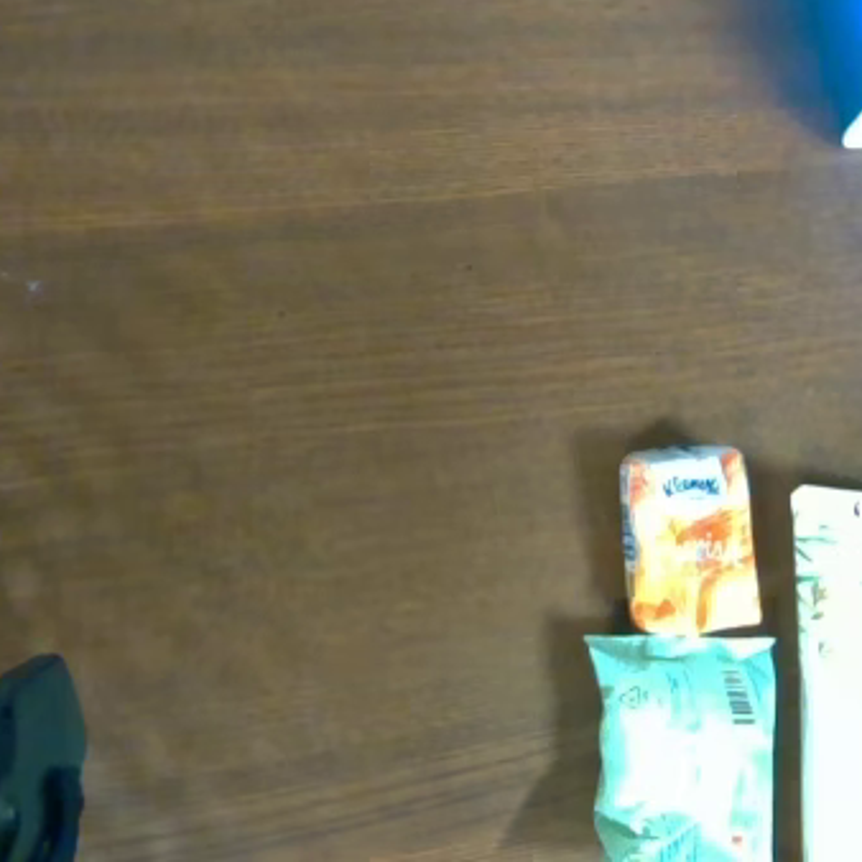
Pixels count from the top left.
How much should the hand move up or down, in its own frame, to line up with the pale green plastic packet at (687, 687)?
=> 18.5 cm down.
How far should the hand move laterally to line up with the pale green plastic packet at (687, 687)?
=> 8.0 cm right.
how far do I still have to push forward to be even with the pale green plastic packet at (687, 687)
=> Around 18.7 cm.
